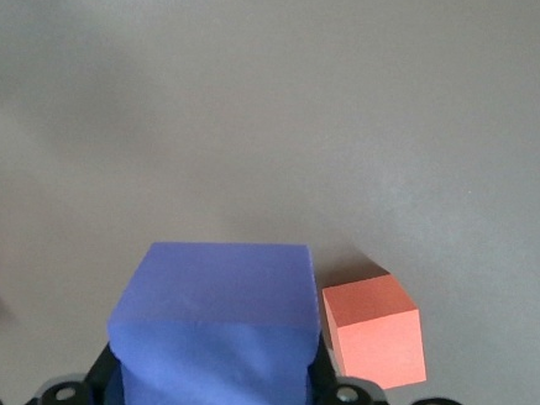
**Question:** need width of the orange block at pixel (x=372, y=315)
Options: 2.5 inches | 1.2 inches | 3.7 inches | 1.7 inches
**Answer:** 2.5 inches

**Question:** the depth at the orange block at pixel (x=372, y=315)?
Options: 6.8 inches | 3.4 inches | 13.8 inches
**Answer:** 13.8 inches

